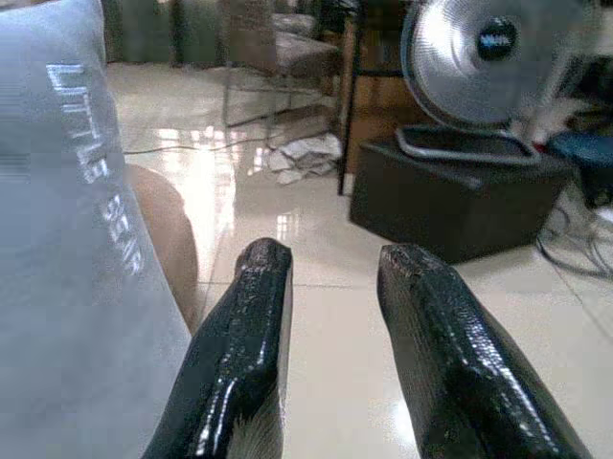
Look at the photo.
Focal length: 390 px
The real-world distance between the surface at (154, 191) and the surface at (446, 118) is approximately 792 millimetres.
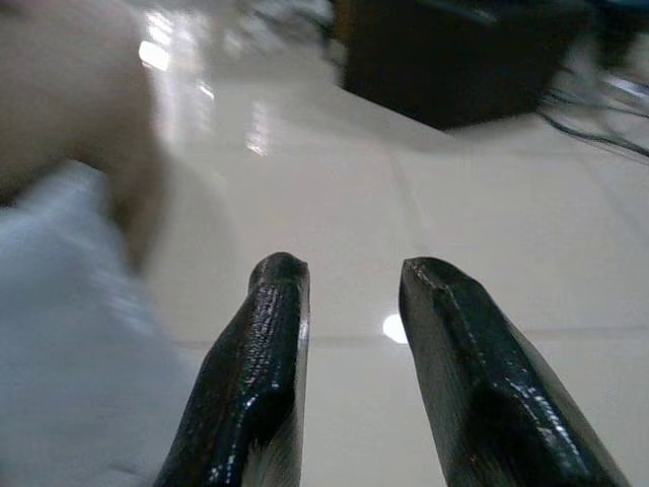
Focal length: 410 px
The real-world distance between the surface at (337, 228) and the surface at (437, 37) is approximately 538 millimetres.
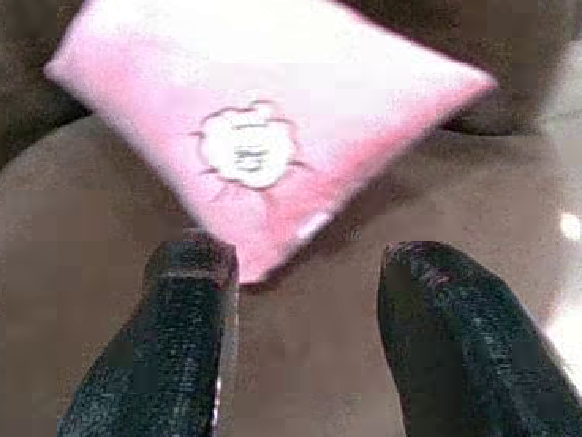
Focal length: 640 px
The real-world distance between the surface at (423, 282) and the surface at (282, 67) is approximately 471 millimetres.
